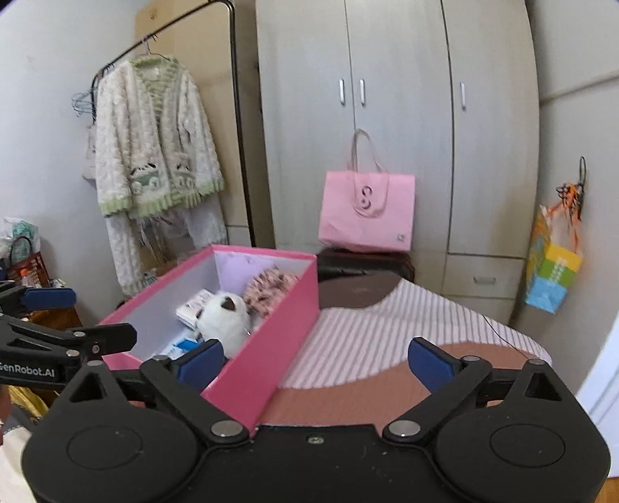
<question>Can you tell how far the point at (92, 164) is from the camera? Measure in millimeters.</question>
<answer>About 1181 mm</answer>
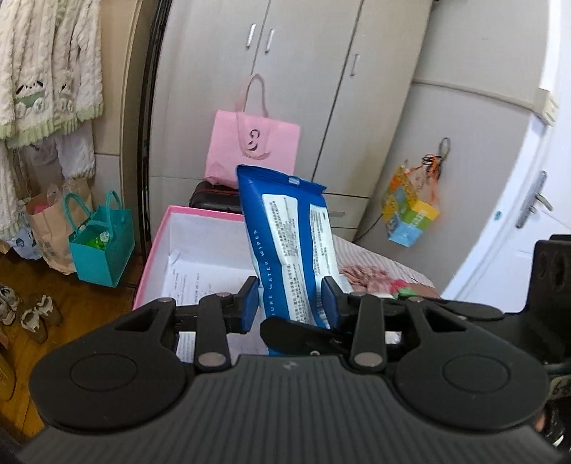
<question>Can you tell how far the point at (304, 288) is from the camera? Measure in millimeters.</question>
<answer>About 144 mm</answer>
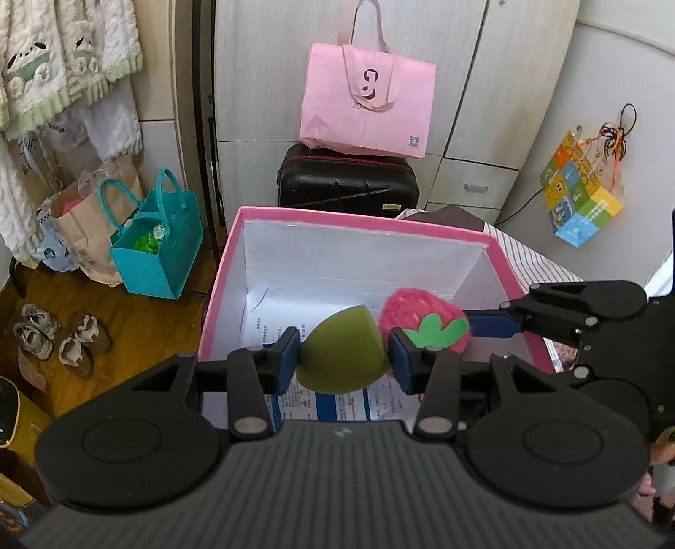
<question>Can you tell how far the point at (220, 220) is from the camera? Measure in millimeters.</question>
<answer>About 1036 mm</answer>
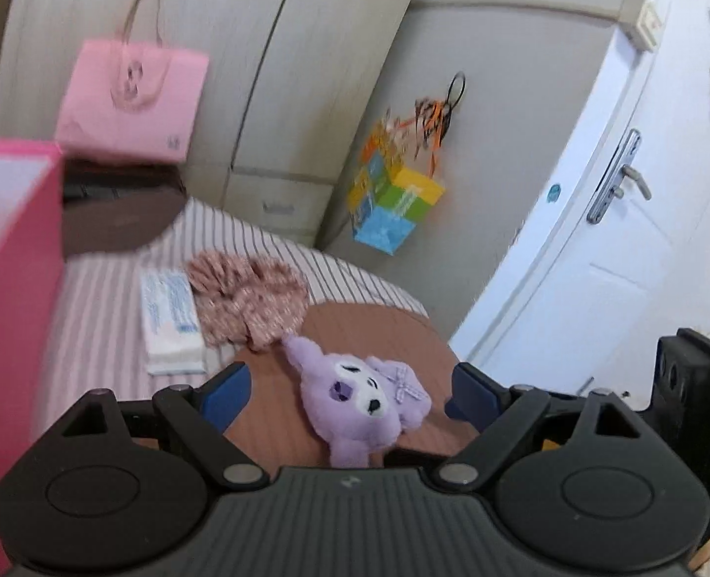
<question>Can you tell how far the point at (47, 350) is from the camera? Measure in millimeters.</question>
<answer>About 179 mm</answer>
